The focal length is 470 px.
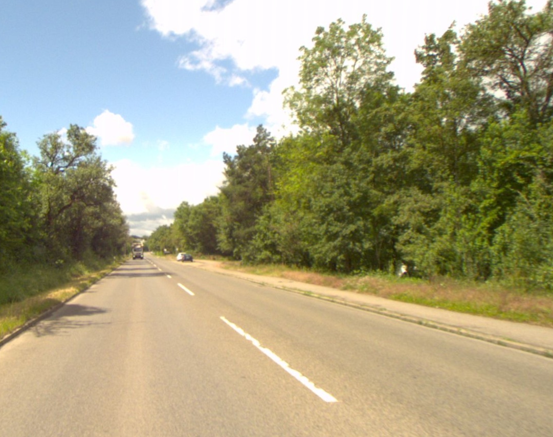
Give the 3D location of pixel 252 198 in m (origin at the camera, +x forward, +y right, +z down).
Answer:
(41.62, -2.41, -1.71)

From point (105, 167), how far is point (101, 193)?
1956mm

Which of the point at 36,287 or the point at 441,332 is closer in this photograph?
the point at 441,332

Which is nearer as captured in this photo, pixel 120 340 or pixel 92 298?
pixel 120 340

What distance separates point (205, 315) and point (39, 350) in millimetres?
4877

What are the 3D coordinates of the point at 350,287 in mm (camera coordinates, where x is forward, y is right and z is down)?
(19611, 2588, 2729)

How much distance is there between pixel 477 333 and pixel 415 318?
2.05 m

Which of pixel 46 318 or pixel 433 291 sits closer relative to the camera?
pixel 46 318

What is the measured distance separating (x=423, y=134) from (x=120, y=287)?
16882 mm

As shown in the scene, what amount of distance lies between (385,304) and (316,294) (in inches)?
137

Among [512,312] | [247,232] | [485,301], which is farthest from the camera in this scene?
[247,232]

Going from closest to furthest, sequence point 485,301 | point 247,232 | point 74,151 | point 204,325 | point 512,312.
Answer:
point 204,325 → point 512,312 → point 485,301 → point 74,151 → point 247,232

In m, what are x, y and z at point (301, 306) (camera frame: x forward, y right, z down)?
(14.93, 0.59, 2.70)

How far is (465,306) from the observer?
44.8 ft

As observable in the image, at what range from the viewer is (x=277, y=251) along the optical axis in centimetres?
3673

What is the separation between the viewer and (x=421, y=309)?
14.5 m

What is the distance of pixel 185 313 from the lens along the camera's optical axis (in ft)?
39.3

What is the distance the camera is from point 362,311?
1398cm

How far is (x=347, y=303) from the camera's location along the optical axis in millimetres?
15708

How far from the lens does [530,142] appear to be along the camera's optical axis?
57.7ft

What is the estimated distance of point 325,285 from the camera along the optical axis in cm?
2171

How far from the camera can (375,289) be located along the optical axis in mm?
17986

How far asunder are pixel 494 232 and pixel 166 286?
12.4m
